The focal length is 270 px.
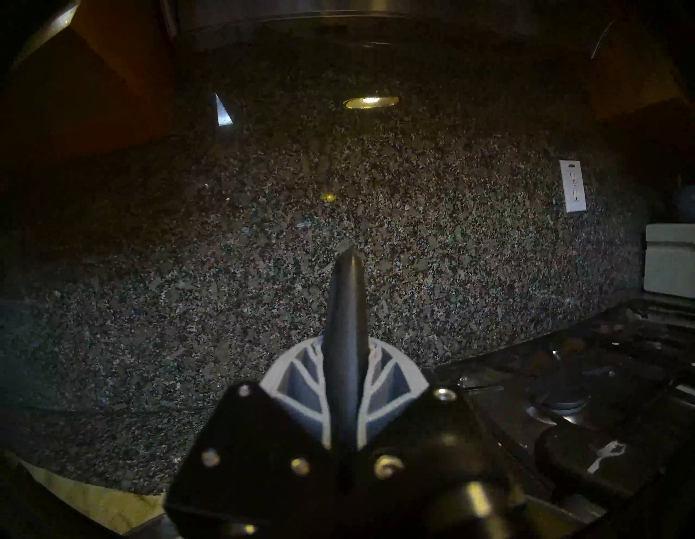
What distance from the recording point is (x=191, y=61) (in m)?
0.377

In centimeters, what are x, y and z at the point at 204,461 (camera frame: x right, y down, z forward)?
(-3.2, 4.5, 5.4)

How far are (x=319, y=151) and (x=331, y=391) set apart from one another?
40.3 cm

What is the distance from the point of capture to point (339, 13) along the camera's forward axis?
362 mm

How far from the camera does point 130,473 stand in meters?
0.258

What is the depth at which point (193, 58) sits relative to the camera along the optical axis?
0.377 meters

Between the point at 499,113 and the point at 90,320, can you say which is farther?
the point at 499,113

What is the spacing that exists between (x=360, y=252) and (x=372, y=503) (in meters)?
0.403

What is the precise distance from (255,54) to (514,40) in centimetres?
50.6

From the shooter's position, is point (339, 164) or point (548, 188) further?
point (548, 188)

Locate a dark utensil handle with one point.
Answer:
(347, 300)

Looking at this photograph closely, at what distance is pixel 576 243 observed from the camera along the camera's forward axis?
0.509 m

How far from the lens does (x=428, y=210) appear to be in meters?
0.454

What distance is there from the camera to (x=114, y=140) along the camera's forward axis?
13.61 inches

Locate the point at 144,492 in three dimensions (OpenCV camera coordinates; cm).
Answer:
(-23.0, 26.1, 22.9)

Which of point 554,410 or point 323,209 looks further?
point 323,209

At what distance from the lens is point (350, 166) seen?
43.0cm

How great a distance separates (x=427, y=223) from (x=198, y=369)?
18.23 inches
